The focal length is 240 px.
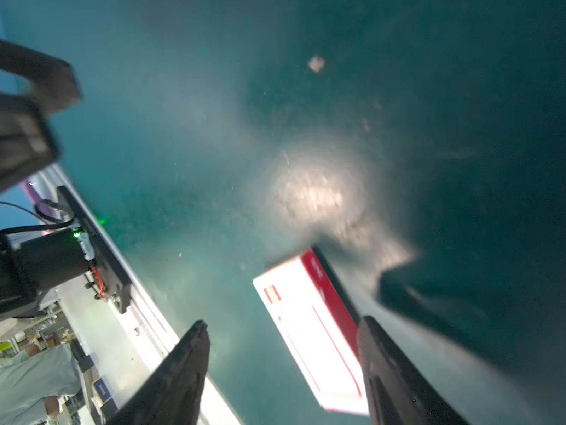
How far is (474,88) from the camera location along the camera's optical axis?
68 millimetres

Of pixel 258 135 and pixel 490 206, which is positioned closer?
pixel 490 206

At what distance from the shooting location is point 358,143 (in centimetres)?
9.2

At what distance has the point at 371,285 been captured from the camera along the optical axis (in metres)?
0.107

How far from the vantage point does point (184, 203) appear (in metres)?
0.175

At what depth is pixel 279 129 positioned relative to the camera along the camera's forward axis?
0.110 m

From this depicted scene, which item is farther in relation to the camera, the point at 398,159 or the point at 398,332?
the point at 398,332

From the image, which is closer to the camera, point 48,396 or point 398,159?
point 398,159

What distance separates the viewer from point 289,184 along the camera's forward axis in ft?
0.381

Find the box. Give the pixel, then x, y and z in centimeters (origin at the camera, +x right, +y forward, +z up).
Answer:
(304, 312), at (1.0, 12.0, -4.5)

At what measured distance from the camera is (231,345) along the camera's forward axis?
194 millimetres

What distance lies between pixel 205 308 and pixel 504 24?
22.3 centimetres

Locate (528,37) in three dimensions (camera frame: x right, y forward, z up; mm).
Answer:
(63, 59, 42)

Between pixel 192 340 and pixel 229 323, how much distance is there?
0.113m

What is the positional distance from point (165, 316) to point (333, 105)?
263 mm

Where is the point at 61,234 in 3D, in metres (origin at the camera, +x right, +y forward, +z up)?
(-0.283, 0.302, -0.026)

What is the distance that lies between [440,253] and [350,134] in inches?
2.05

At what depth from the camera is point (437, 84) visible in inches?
2.87
